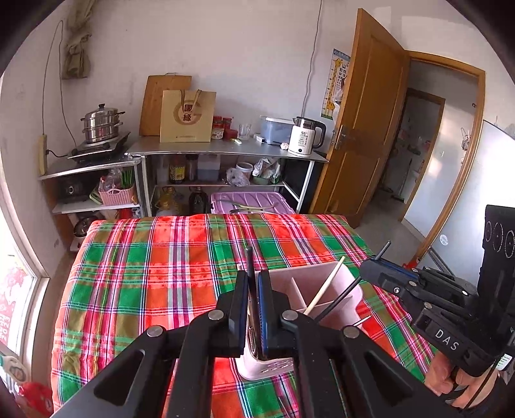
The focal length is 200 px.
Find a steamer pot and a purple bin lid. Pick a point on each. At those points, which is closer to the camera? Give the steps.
Steamer pot: pixel (101, 124), depth: about 74.6 cm
Purple bin lid: pixel (254, 201), depth: about 138.7 cm
Compare the depths: 74.6 < 138.7
Closer to the camera: steamer pot
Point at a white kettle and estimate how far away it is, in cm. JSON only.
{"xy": [304, 137], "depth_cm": 106.4}
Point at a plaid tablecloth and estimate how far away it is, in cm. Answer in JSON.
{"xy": [161, 277], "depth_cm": 33.8}
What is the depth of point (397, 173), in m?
2.951
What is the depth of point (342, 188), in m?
1.456
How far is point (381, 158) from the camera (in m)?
1.456
